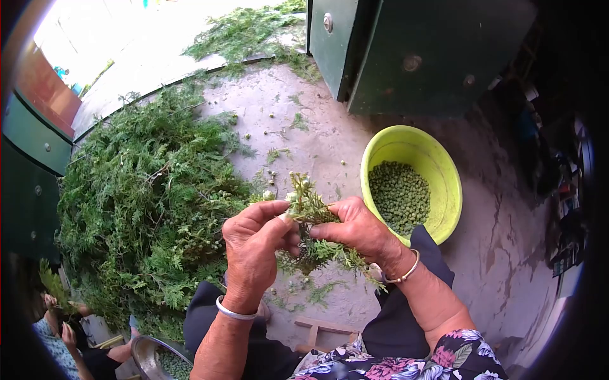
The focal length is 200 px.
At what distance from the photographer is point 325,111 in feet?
2.860

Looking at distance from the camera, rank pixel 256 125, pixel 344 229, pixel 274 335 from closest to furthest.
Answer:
pixel 344 229
pixel 274 335
pixel 256 125

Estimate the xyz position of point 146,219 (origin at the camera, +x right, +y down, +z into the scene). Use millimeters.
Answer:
(-523, 129, 527)

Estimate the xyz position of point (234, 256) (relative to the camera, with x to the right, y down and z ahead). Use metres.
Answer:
(-0.068, 0.081, 0.196)

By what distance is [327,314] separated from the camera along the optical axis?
0.609 meters

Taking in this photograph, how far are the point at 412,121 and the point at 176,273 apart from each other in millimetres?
1236

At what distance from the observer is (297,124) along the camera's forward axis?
84.5 cm

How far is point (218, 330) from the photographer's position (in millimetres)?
180

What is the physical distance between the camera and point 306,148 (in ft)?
2.660

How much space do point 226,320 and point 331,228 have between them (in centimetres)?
17.8

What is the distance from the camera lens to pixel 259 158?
2.596ft

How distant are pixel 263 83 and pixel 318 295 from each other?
993 mm

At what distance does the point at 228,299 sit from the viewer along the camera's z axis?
189 mm

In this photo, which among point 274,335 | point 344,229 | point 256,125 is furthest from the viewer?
point 256,125

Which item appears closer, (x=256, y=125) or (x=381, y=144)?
(x=381, y=144)

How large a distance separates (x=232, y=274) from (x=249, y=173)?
603 millimetres

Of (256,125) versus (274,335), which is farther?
(256,125)

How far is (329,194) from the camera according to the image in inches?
30.06

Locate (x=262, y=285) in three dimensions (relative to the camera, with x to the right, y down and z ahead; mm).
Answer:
(-39, 121, 203)

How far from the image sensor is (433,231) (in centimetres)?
60.1

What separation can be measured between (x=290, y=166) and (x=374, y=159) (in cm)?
35.3

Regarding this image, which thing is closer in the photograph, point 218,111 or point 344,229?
point 344,229

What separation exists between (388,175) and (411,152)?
15.8cm
